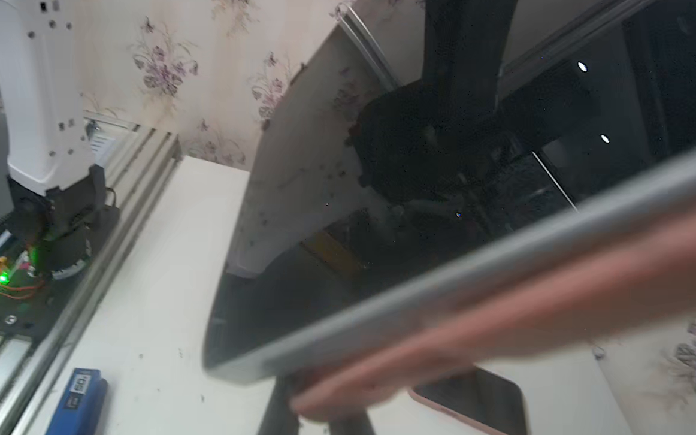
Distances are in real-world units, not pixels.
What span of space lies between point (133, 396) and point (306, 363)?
1.417 ft

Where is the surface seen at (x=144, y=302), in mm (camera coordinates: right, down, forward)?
(-256, 97, 496)

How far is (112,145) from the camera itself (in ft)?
2.191

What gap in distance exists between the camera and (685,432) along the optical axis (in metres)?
0.582

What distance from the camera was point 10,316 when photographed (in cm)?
42.0

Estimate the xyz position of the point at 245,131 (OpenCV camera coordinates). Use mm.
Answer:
(-199, -156, 748)

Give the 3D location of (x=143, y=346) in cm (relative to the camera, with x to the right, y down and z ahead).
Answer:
(-23.8, 13.6, 46.2)

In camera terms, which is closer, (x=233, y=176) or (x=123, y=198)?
(x=123, y=198)

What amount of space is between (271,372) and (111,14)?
72.8 centimetres

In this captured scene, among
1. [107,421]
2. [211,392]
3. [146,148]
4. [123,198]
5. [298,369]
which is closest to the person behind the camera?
[298,369]

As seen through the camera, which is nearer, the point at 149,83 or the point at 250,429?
the point at 250,429

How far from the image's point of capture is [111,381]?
425mm

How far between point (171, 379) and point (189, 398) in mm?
29

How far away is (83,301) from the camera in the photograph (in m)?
0.470

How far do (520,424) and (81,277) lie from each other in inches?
22.44

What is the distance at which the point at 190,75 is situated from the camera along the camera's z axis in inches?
26.53

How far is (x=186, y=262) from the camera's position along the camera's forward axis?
55.7cm

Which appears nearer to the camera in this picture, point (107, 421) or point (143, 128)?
point (107, 421)

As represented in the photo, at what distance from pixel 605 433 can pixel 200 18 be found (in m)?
0.807

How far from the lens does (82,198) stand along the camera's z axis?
0.416m

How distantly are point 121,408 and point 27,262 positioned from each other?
20.1 centimetres

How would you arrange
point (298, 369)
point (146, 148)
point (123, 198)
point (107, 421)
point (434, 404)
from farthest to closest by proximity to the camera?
1. point (146, 148)
2. point (123, 198)
3. point (434, 404)
4. point (107, 421)
5. point (298, 369)

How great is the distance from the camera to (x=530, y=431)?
563mm
